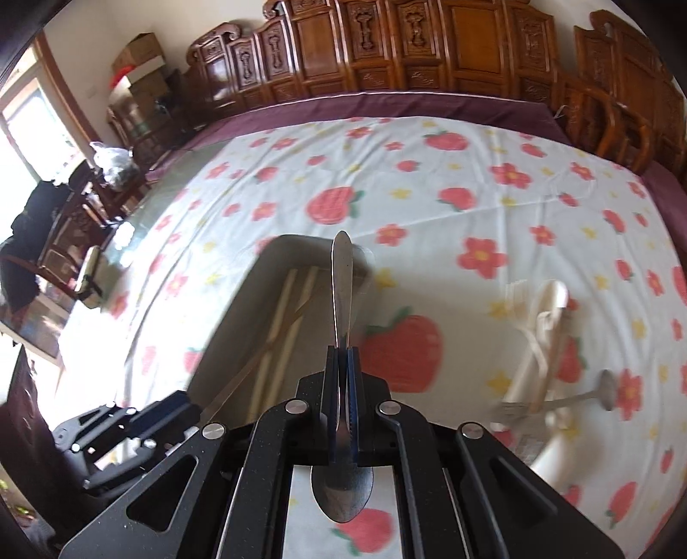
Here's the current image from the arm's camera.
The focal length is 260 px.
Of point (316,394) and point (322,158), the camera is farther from point (322,158).
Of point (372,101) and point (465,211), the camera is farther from point (372,101).
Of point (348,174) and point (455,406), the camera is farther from point (348,174).
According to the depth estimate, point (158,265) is 40.8 centimetres from the camera.
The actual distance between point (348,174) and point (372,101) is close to 70.9 centimetres.
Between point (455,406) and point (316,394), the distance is 15.9 centimetres.
